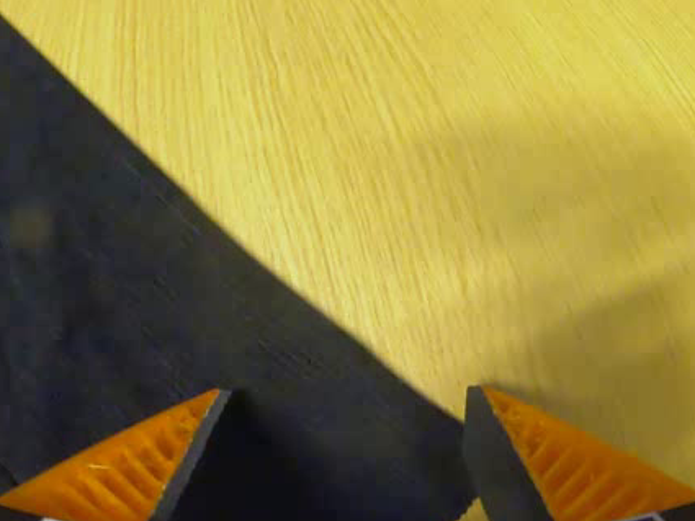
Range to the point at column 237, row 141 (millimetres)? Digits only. 181
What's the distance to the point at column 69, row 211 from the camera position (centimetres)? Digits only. 17.3
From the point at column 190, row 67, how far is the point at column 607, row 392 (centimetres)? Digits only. 20.3
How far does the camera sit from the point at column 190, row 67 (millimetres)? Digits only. 196
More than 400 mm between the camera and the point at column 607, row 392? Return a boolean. false
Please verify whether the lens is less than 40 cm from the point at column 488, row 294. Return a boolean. true
